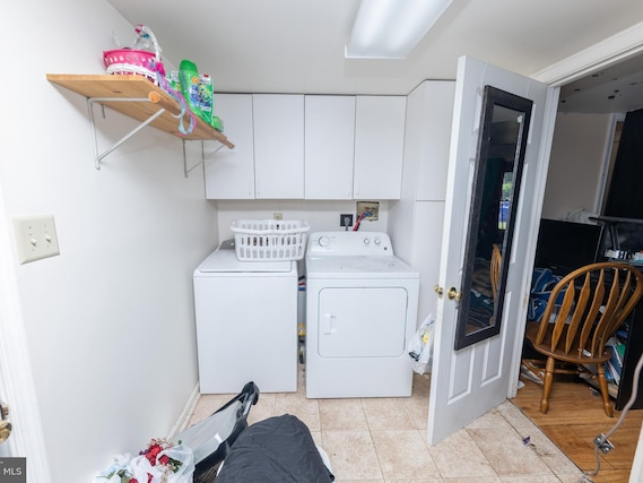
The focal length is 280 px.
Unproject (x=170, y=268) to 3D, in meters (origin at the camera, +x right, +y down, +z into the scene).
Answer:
(-0.85, 0.15, 1.54)

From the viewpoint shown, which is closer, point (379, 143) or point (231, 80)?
point (231, 80)

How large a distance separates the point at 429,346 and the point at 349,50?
1.67m

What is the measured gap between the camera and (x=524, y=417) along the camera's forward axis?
183 centimetres

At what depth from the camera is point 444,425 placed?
163 cm

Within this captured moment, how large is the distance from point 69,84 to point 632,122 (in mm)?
3433

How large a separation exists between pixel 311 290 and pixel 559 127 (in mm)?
2835

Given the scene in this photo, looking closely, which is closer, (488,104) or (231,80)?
(488,104)

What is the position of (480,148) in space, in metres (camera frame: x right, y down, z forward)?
(0.73, -0.43, 1.34)

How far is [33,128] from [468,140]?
5.17 ft

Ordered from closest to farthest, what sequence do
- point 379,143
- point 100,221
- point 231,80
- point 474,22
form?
point 100,221 < point 474,22 < point 231,80 < point 379,143

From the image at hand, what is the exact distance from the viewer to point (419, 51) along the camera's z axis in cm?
148

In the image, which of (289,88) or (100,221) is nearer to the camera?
(100,221)

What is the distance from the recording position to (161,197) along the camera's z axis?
143cm

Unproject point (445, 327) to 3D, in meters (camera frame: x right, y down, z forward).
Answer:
(0.63, 0.44, 1.49)

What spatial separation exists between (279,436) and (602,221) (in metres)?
2.99

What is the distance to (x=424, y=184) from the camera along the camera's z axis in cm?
198

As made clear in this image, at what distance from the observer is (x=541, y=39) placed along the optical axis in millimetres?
1383

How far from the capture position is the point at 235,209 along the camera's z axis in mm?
2466

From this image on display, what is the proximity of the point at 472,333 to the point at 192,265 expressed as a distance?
1753 mm

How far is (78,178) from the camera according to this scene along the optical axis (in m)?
0.88

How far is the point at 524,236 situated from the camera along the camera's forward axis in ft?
5.75

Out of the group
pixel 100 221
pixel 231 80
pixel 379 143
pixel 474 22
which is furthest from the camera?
pixel 379 143
